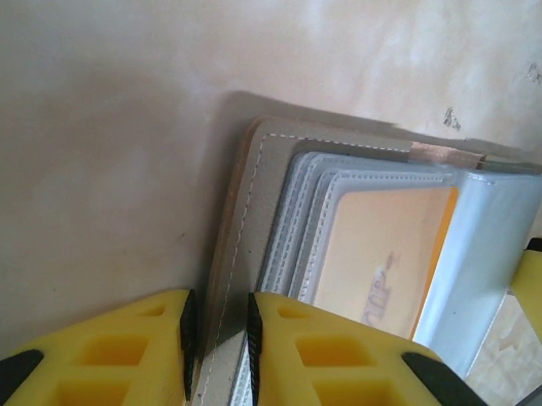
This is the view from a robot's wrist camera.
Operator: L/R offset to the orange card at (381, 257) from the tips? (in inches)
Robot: It's 1.9 inches to the right.
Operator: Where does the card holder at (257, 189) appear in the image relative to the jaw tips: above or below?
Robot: In the image, the card holder at (257, 189) is above the jaw tips.
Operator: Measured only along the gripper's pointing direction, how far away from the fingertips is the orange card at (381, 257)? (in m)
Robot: About 0.027 meters along the axis.
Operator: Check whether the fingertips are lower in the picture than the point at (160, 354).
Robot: No.
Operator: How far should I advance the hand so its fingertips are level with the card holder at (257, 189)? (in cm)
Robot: Approximately 0.8 centimeters.
